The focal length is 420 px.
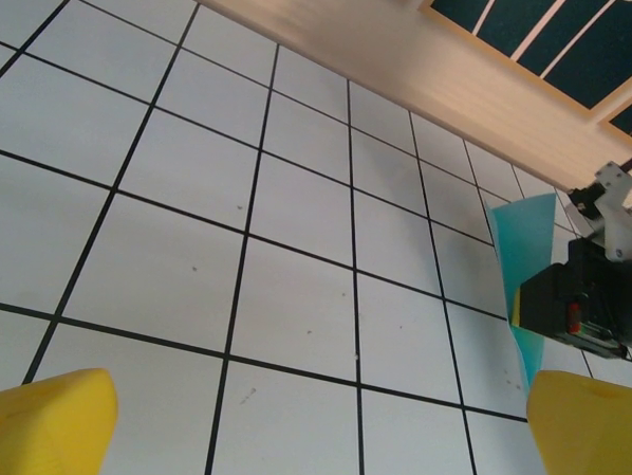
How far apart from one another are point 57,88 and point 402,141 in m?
0.371

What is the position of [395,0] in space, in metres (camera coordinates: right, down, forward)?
(0.097, -0.288, 0.506)

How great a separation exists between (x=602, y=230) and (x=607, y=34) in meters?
0.383

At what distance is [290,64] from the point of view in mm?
497

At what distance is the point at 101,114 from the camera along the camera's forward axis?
12.69 inches

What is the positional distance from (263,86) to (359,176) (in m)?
0.141

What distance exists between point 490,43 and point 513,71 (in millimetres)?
56

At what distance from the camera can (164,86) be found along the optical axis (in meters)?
0.373

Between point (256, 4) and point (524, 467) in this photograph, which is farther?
point (256, 4)

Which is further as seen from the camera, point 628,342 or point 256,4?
point 256,4

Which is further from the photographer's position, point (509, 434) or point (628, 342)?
point (509, 434)

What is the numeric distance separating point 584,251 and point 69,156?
36.4 centimetres

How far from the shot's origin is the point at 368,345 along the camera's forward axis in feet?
1.062

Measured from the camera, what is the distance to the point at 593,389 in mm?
79

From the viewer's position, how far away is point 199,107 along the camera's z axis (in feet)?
1.247

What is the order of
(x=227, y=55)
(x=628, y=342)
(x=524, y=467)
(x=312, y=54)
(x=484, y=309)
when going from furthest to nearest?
1. (x=312, y=54)
2. (x=227, y=55)
3. (x=484, y=309)
4. (x=524, y=467)
5. (x=628, y=342)

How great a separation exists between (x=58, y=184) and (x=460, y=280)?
1.182 feet

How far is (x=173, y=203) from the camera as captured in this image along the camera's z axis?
1.016 feet

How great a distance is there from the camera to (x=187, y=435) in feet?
0.753

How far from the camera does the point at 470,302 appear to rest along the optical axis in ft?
1.359

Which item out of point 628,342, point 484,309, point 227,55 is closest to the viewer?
point 628,342

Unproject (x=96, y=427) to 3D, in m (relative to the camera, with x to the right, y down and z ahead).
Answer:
(-0.046, 0.040, 0.087)

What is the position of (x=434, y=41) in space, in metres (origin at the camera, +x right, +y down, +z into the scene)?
(0.155, -0.255, 0.543)
